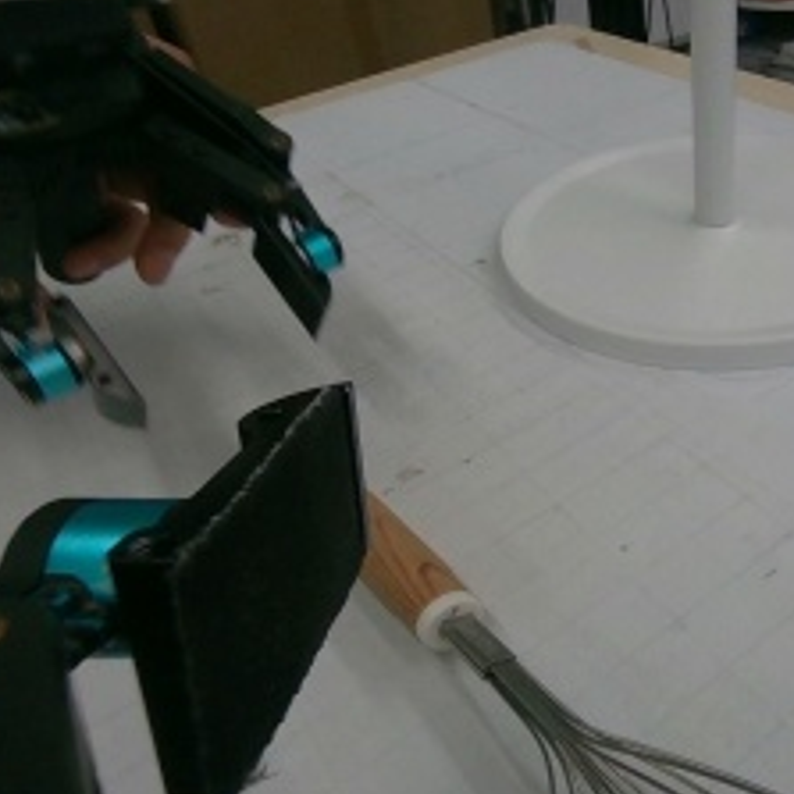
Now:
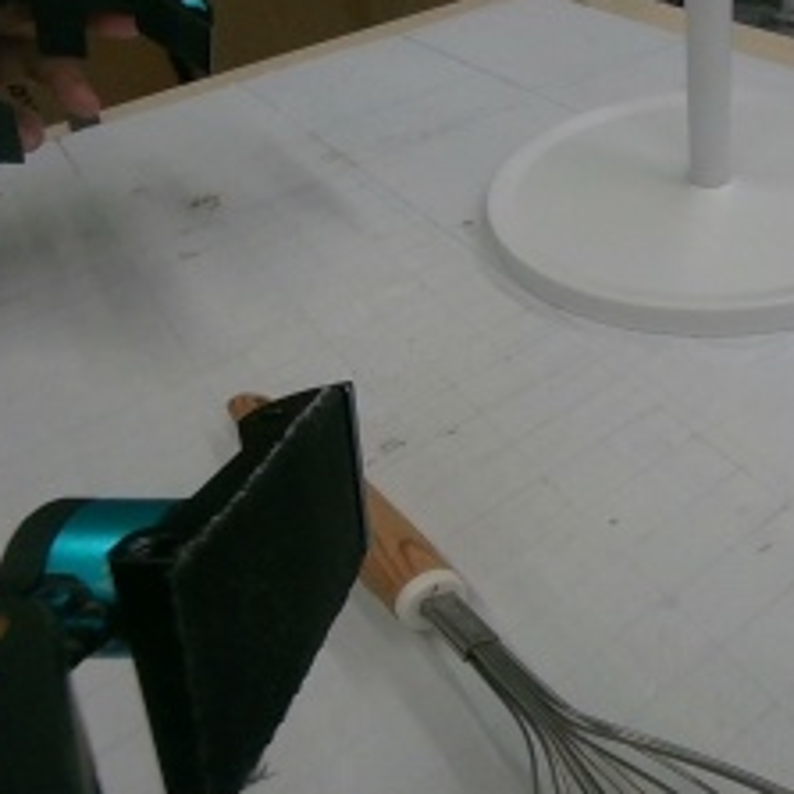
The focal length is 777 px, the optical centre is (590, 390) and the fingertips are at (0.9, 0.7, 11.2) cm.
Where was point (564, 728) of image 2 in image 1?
[580, 742]
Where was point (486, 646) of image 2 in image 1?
[504, 665]
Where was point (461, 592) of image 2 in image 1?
[478, 614]
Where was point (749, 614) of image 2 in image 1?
[756, 636]
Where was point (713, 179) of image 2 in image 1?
[718, 220]
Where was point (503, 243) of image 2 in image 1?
[516, 281]
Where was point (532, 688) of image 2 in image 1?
[549, 706]
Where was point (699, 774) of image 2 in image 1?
[711, 785]
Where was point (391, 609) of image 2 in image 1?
[411, 629]
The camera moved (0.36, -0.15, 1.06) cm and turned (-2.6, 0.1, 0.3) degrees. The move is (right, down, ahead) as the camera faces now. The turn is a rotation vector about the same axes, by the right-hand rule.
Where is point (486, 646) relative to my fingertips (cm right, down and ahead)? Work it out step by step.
Same point in image 1: (504, 665)
Lens distortion: small
Without the rotation = (504, 665) rotated by (2.6, -0.1, -0.3) degrees = (505, 626)
Parallax in y = 626 - 646 = -20 px
Pixels from centre = 626 - 390 = 236 px
Depth = (focal length · move down - pixels from centre · move ahead) / parallax = (777 · (-0.15) - 236 · 1.06) / (-20) = (-116.55 - 250.16) / (-20) = -366.71 / (-20) = 18.3 cm
Right of the camera = (x - centre x) · depth / focal length = (486 - 590) · 18.3 / 777 = -2.4 cm
Down from the camera = (y - centre y) · depth / focal length = (646 - 390) · 18.3 / 777 = 6.0 cm
From the fingertips = (right, down, depth) - fingertips = (-2.4, 6.0, 18.3) - (0.9, 0.7, 11.2) = (-3.3, 5.3, 7.1) cm
Between the fingers? no
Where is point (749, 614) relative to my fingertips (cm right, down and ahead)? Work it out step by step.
Same point in image 1: (756, 636)
Lens distortion: small
Without the rotation = (756, 636) rotated by (2.6, -0.1, -0.3) degrees = (754, 597)
Parallax in y = 597 - 614 = -17 px
Pixels from centre = 597 - 390 = 207 px
Depth = (focal length · move down - pixels from centre · move ahead) / parallax = (777 · (-0.15) - 207 · 1.06) / (-17) = (-116.55 - 219.42) / (-17) = -335.97 / (-17) = 19.8 cm
Right of the camera = (x - centre x) · depth / focal length = (749 - 590) · 19.8 / 777 = 4.1 cm
Down from the camera = (y - centre y) · depth / focal length = (614 - 390) · 19.8 / 777 = 5.7 cm
From the fingertips = (right, down, depth) - fingertips = (4.1, 5.7, 19.8) - (0.9, 0.7, 11.2) = (3.2, 5.0, 8.6) cm
Between the fingers? no
